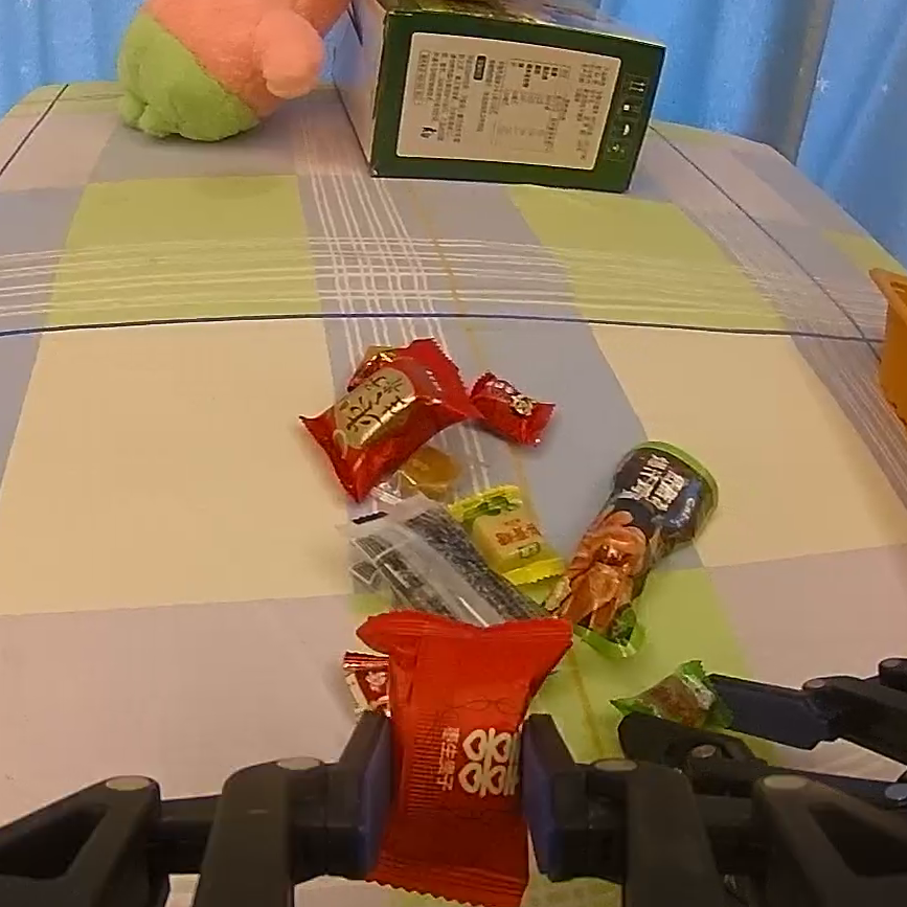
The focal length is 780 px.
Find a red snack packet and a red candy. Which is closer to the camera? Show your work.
Red snack packet: pixel (460, 683), depth ~ 15.3 cm
Red candy: pixel (507, 409), depth ~ 34.0 cm
Compare the depths: 15.3 < 34.0
Answer: red snack packet
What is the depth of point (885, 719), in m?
0.202
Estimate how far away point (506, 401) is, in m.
0.342
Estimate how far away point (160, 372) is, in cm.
34.2
